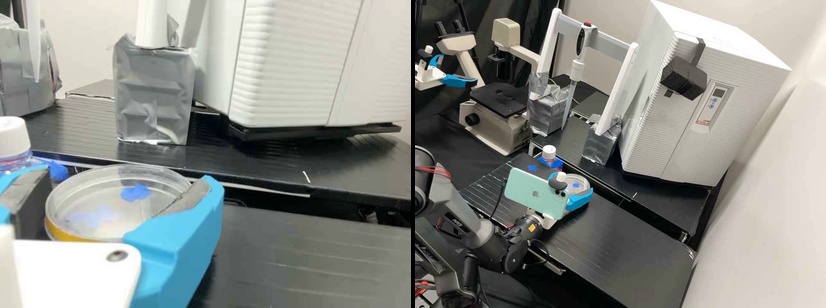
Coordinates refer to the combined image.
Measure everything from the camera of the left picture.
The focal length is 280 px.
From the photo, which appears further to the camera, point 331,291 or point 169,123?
point 169,123

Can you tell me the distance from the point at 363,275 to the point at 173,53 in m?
0.274

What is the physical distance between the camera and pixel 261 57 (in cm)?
29.4

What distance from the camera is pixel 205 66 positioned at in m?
0.388

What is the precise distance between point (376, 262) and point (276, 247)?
58 mm

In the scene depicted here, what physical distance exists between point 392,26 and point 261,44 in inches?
7.47

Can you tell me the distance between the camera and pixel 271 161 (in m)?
0.332

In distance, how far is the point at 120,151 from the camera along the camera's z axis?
0.324m

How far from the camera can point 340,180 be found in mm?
303

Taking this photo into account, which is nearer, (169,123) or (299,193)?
(299,193)

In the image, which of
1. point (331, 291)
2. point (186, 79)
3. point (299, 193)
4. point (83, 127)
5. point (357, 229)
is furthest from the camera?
point (83, 127)

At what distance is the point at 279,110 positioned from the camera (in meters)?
0.326

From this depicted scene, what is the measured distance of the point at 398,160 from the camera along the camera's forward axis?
378mm

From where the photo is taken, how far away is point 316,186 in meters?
0.285

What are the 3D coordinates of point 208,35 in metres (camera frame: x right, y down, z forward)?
(0.001, -0.157, 0.373)

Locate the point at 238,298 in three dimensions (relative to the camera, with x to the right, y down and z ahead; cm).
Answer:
(1.4, 6.8, 13.2)

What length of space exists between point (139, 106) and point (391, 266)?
0.287 m
